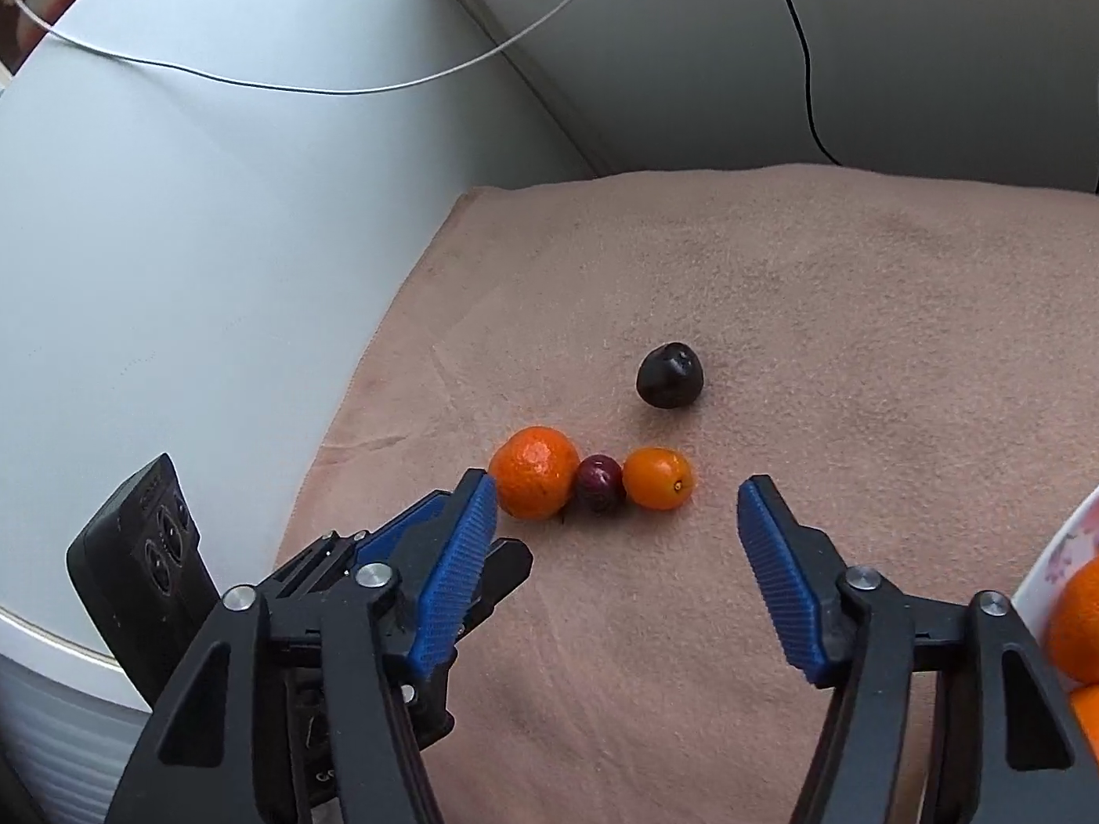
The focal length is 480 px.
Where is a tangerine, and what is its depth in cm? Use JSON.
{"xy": [533, 466], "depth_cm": 18.8}
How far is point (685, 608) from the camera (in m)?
0.159
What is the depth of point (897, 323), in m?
0.167
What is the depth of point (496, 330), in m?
0.282
